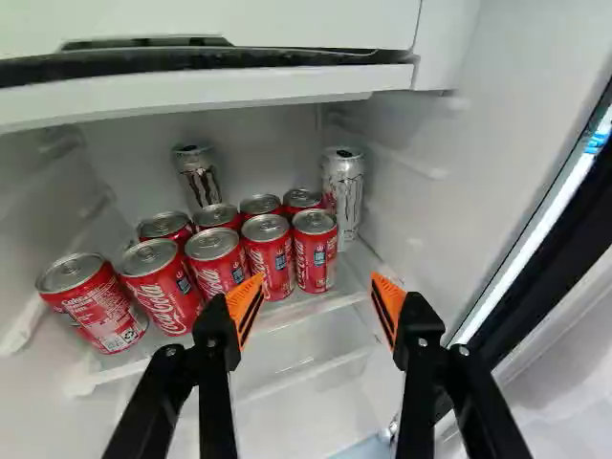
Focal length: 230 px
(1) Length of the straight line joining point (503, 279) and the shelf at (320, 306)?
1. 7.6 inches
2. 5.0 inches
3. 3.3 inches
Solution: 1. 7.6 inches
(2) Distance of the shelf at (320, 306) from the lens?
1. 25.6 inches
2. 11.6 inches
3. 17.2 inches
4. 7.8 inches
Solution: 2. 11.6 inches
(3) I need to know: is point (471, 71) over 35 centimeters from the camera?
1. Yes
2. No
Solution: 2. No
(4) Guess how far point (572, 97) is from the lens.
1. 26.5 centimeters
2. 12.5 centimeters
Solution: 2. 12.5 centimeters
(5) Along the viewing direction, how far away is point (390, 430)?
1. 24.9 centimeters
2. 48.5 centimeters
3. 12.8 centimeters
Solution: 2. 48.5 centimeters
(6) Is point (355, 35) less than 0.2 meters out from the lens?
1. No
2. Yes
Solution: 2. Yes
